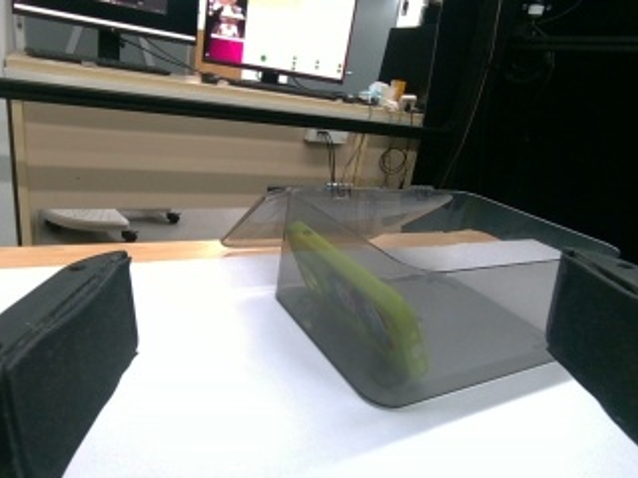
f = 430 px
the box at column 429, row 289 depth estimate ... 25 cm
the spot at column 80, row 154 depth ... 127 cm
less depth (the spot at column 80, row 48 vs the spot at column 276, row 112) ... The spot at column 276, row 112
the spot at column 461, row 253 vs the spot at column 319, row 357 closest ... The spot at column 319, row 357
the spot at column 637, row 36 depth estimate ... 117 cm
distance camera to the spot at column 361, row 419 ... 27 cm
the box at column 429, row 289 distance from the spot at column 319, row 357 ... 11 cm
